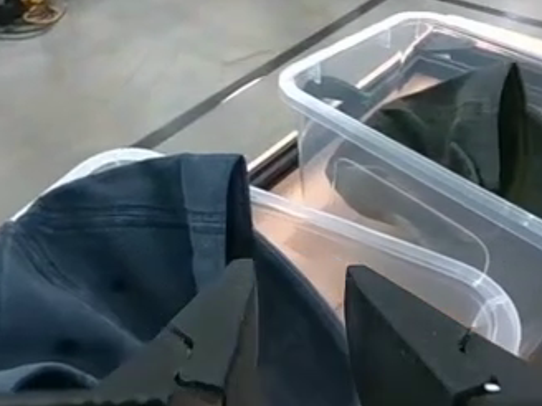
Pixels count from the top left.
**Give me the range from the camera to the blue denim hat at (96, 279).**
Maybe 28.9 cm.

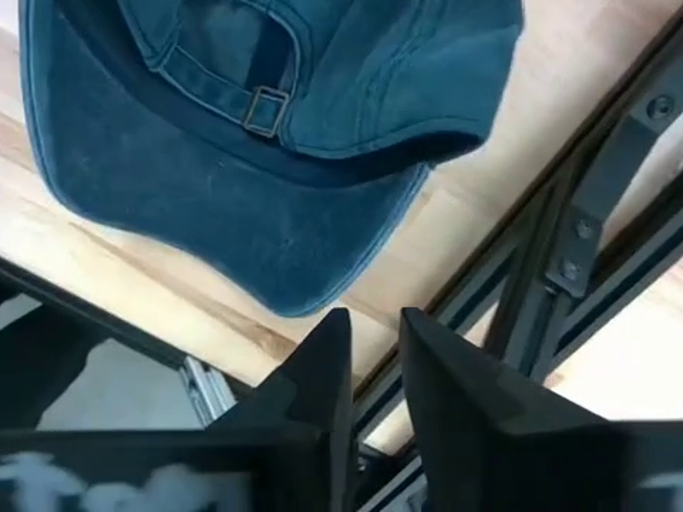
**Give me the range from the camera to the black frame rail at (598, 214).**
Maybe 19.0 cm.

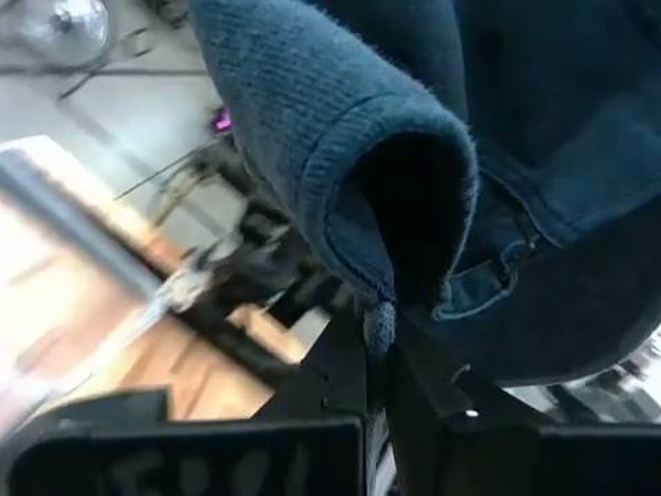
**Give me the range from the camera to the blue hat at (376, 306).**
Maybe 9.2 cm.

